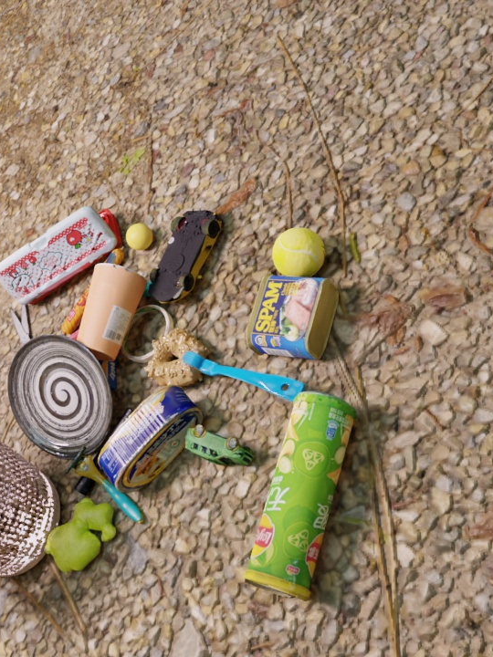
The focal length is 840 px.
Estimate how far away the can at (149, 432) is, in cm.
106.0
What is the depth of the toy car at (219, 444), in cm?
101.4
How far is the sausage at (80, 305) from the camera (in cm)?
127.7
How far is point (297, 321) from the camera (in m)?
0.994
